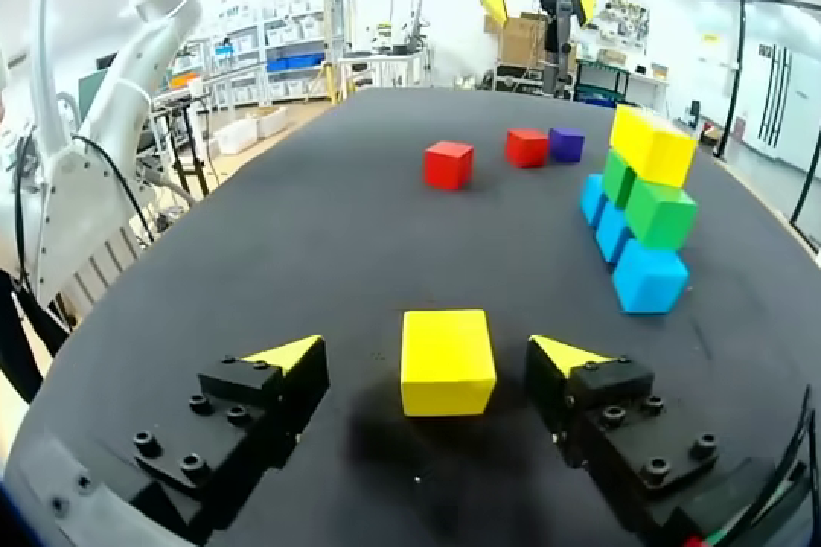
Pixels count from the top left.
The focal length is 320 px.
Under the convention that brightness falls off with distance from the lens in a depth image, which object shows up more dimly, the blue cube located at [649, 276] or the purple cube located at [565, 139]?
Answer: the purple cube
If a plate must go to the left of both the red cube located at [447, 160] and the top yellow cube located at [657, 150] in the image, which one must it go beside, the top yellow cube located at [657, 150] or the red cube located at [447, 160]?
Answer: the red cube
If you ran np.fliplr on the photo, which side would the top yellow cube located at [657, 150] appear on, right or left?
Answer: left
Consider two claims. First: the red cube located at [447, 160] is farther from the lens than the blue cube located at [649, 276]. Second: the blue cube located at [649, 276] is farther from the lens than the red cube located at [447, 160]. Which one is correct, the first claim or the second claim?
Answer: the first claim
